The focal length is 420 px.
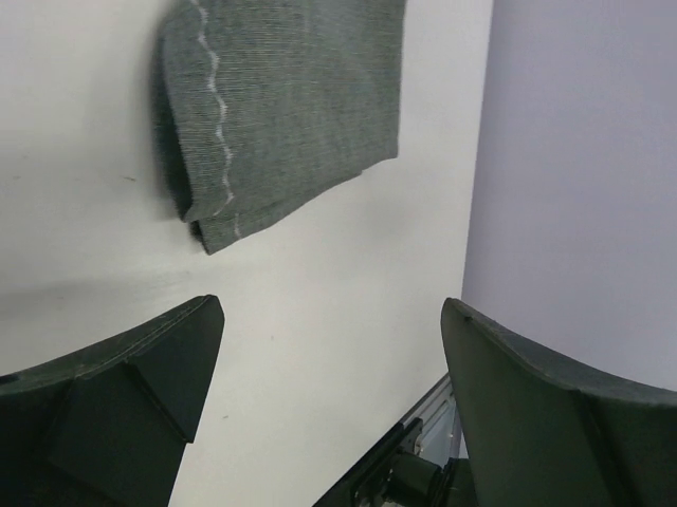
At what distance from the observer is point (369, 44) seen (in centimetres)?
30.8

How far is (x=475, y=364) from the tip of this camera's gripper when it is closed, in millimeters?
60

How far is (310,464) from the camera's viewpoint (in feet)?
1.245

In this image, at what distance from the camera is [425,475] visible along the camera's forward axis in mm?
499

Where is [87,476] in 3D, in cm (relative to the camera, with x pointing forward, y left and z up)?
(7.5, 4.5, -4.0)

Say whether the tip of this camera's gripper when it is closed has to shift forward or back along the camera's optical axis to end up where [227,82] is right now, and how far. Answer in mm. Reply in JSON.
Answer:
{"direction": "forward", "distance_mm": 47}

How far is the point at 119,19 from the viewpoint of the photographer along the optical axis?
0.187m

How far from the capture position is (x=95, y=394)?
0.075m

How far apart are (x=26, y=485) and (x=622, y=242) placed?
28.99 inches

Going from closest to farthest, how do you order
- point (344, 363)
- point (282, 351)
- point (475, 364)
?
point (475, 364) → point (282, 351) → point (344, 363)

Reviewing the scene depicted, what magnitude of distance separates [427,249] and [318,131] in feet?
1.023

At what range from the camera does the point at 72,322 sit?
0.622 ft

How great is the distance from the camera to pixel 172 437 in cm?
10.8

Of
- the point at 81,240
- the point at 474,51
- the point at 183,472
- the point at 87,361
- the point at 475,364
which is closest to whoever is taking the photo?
the point at 87,361

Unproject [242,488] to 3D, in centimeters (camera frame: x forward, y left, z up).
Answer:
(30.5, 6.9, -17.3)

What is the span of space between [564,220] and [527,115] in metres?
0.182

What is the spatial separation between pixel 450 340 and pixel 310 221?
0.677ft

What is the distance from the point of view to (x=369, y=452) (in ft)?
1.600

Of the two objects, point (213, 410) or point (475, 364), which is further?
point (213, 410)

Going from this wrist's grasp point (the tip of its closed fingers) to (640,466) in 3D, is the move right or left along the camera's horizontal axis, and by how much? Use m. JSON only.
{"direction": "right", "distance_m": 0.043}

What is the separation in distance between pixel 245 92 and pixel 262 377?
198mm

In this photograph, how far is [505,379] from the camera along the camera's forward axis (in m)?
0.088

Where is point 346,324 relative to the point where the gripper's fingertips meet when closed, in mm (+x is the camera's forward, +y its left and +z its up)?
(244, -14, -49)

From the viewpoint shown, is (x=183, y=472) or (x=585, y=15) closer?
(x=183, y=472)

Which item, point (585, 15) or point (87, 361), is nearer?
point (87, 361)

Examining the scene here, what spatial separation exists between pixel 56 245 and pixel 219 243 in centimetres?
8.1

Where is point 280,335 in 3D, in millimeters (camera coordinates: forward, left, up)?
(316, 42, -60)
